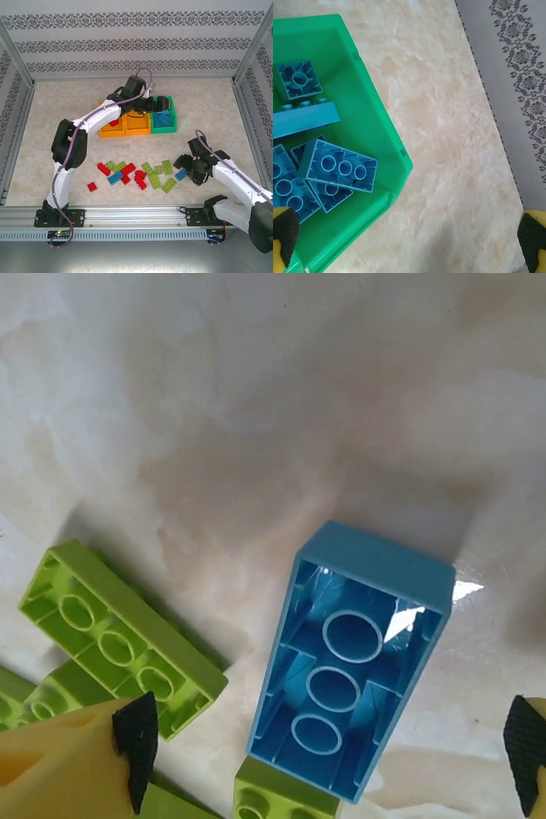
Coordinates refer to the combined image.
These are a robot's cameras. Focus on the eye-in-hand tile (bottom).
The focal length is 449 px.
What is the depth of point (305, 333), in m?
0.09
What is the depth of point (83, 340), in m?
0.11
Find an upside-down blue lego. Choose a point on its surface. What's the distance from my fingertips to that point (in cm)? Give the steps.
Where the fingertips would meet: pixel (329, 719), depth ≈ 9.3 cm
Upside-down blue lego: pixel (355, 665), depth ≈ 10.6 cm
Ahead = object depth - fingertip depth = 10.6 - 9.3 = 1.3 cm
Right of the fingertips ≈ 0.6 cm
Down from the fingertips ≈ -0.8 cm
Straight-line distance = √(ahead² + right² + down²) = √(1.3² + 0.6² + (-0.8)²) = 1.6 cm
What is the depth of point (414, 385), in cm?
9.1
